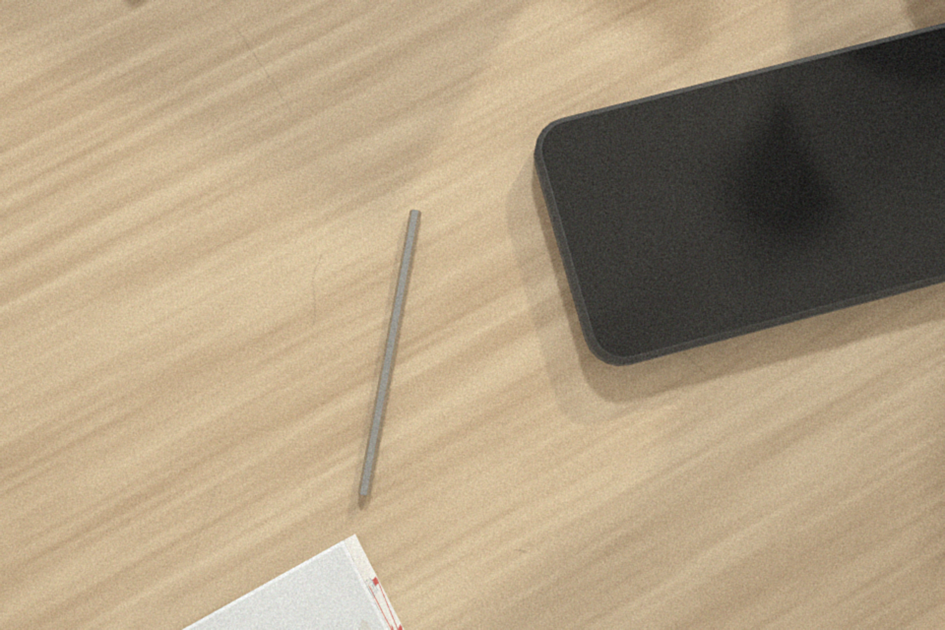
**Any idea how far pixel (851, 292) is from pixel (695, 219), in cm? Reply in plain English.**
They're about 4.9 centimeters apart.

**What's the depth to pixel (855, 262), in cm? Reply in plain English.**
Roughly 26.6 centimeters from the viewpoint.

**please estimate depth for pixel (325, 277)
Use cm. Reply in plain English.**
It's roughly 27.2 centimeters from the lens.

**Now find how far pixel (901, 44) is from pixel (655, 323). Use cm. Reply in plain English.**
It comes to 11.4 centimeters.

**Depth estimate for pixel (655, 323), please. Use cm. Reply in plain English.**
It's about 26.2 centimeters away.

